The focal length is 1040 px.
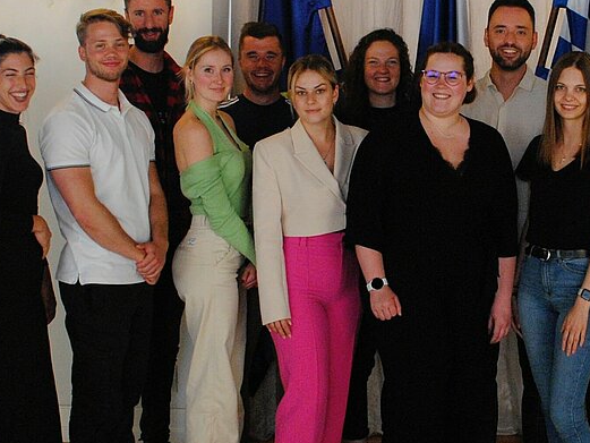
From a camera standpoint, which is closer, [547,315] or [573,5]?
[547,315]

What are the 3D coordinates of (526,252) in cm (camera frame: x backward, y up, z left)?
(-336, -10, -76)

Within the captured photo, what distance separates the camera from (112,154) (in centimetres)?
337

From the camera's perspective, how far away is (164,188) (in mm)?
3817

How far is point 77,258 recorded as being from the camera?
3.42 meters

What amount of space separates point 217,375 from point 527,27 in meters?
1.59

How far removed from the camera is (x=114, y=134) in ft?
11.1

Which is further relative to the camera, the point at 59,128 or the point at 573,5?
the point at 573,5

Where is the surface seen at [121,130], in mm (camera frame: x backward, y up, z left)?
(-3393, 291, 539)

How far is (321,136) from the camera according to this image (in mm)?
3395

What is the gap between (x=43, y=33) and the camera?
14.3 ft

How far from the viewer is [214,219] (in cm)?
348

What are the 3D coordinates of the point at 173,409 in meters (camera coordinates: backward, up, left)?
(-4.58, -0.78, 0.49)

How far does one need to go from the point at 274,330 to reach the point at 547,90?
3.88ft

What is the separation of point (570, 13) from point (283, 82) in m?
1.22

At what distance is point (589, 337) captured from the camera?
10.7 ft

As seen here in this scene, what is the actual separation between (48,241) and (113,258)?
0.73 feet

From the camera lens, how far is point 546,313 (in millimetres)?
3324

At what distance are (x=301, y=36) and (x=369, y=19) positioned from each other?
1.27ft

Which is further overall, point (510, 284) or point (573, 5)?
point (573, 5)

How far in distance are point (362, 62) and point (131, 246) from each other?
103cm
